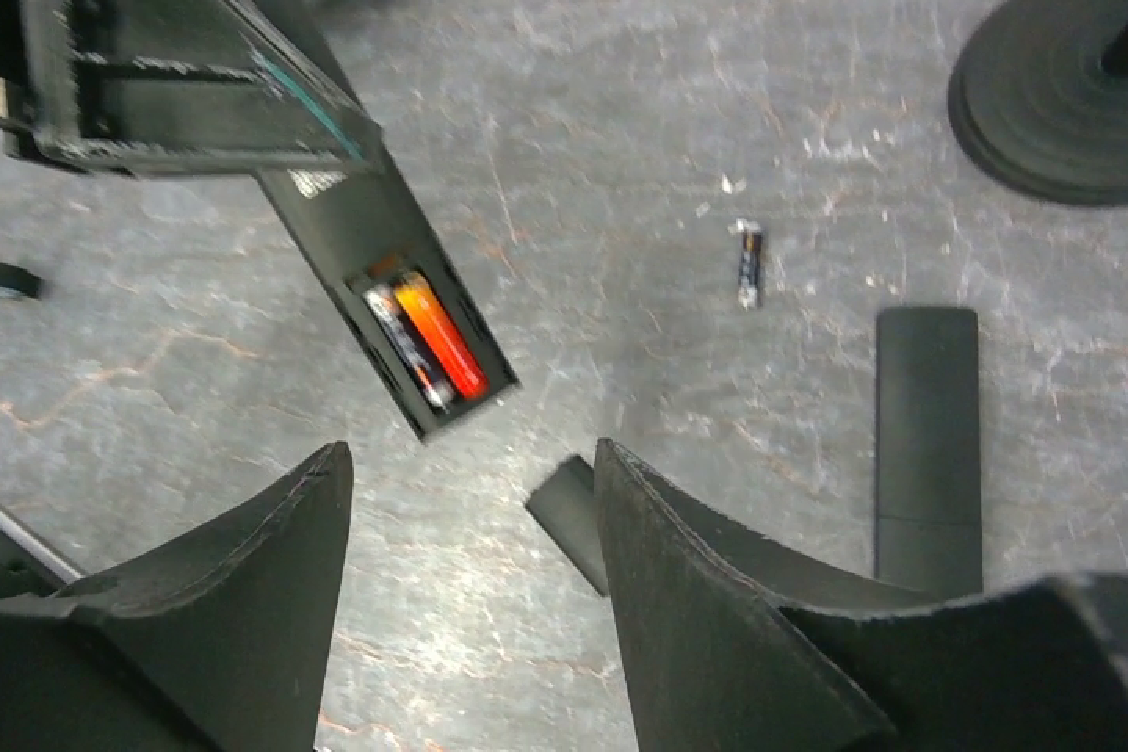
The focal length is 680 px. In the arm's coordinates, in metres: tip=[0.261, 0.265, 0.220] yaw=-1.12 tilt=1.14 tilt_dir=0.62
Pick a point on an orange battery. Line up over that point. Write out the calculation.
Orange battery: at (414, 293)
Going straight down, the gripper lands at: (620, 500)
Offset right in the image ≈ -0.039 m
Offset up in the image ≈ 0.060 m
Image right, in the arm's axes = (cos(yaw), sin(yaw)) = (cos(-1.12), sin(-1.12)) = (0.436, -0.900)
Image up, in the arm's axes = (-sin(yaw), cos(yaw)) = (0.900, 0.436)
Move = offset right * image right + offset up * image up = -0.039 * (0.436, -0.900) + 0.060 * (0.900, 0.436) = (0.037, 0.061) m
New position = tip + move = (0.261, 0.265) + (0.037, 0.061) = (0.298, 0.326) m
Length of the move = sqrt(0.037^2 + 0.061^2) = 0.071 m
Already lined up (within 0.02 m)? 0.071 >= 0.02, so no
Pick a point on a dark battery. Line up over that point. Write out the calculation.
Dark battery: at (409, 343)
Going straight down, the gripper lands at: (620, 500)
Offset right in the image ≈ -0.043 m
Offset up in the image ≈ 0.045 m
Image right, in the arm's axes = (cos(yaw), sin(yaw)) = (cos(-1.12), sin(-1.12)) = (0.436, -0.900)
Image up, in the arm's axes = (-sin(yaw), cos(yaw)) = (0.900, 0.436)
Move = offset right * image right + offset up * image up = -0.043 * (0.436, -0.900) + 0.045 * (0.900, 0.436) = (0.022, 0.058) m
New position = tip + move = (0.261, 0.265) + (0.022, 0.058) = (0.283, 0.323) m
Length of the move = sqrt(0.022^2 + 0.058^2) = 0.062 m
Already lined up (within 0.02 m)? 0.062 >= 0.02, so no
